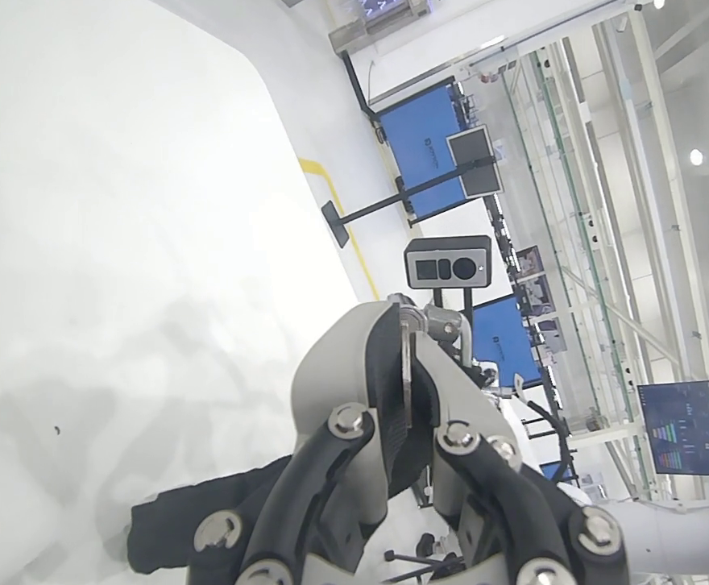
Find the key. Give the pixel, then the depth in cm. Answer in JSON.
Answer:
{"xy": [407, 380], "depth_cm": 12.4}

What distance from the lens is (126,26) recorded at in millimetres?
397

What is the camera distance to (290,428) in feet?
1.315

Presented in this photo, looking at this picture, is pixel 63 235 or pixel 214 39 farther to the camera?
pixel 214 39

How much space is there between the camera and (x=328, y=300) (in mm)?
590

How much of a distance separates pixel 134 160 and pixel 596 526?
1.302 feet

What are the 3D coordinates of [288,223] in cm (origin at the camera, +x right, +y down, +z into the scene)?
(-9.1, -9.4, 56.2)

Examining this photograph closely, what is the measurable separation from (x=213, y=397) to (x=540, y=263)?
597.3 centimetres

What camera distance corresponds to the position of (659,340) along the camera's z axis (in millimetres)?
4878

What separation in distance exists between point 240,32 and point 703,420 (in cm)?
505.2

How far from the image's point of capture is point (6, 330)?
0.219 meters

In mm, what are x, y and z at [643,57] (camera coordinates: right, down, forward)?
(3080, -2568, 3864)

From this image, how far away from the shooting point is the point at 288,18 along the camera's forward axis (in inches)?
131.79

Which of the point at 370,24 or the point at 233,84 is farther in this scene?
the point at 370,24

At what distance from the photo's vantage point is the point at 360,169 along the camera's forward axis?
3862mm

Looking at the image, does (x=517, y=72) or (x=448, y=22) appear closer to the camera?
(x=448, y=22)

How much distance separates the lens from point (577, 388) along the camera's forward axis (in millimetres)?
5374

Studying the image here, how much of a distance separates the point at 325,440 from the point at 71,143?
0.319m
